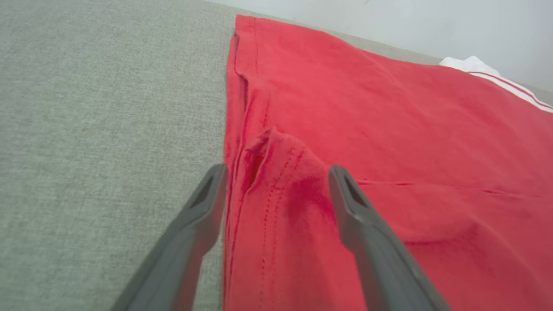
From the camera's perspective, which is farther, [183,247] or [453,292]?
[453,292]

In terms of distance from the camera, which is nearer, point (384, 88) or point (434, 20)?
point (384, 88)

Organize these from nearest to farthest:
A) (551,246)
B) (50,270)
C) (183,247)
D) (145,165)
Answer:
(183,247), (50,270), (145,165), (551,246)

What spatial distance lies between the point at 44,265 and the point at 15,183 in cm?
4.4

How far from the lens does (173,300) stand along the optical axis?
59 mm

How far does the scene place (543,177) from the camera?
0.766 feet

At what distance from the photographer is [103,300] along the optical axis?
96 mm

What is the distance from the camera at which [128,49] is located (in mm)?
187

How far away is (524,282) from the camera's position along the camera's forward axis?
154 mm

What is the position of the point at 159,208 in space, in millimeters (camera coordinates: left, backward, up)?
(56, -122, -26)

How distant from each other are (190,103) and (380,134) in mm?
141

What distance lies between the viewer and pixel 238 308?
0.347 feet

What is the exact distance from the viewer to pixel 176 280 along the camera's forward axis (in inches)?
2.45

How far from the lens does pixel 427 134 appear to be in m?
0.221

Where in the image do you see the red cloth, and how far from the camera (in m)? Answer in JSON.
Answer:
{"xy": [407, 148], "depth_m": 0.200}

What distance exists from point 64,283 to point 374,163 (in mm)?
181

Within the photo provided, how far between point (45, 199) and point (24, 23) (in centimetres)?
16.1

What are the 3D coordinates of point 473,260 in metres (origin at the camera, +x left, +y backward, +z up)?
(-0.120, -0.154, -0.064)
